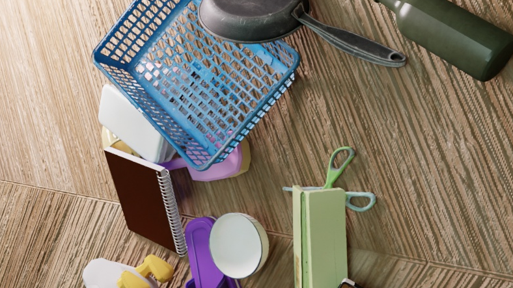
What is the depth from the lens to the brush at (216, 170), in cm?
114.9
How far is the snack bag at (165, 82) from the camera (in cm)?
121.6
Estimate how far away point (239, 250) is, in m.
1.04
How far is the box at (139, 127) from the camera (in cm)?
117.0
